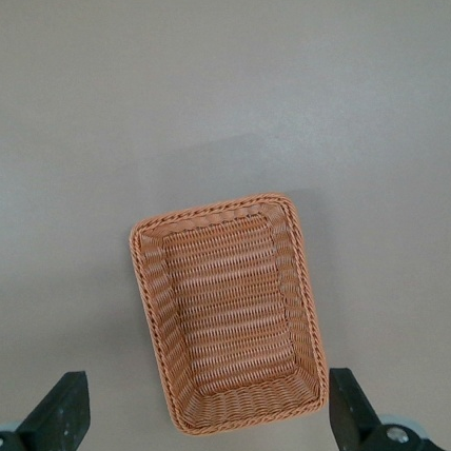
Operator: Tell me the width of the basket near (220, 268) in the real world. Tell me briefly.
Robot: I'd put it at 24.4 centimetres.
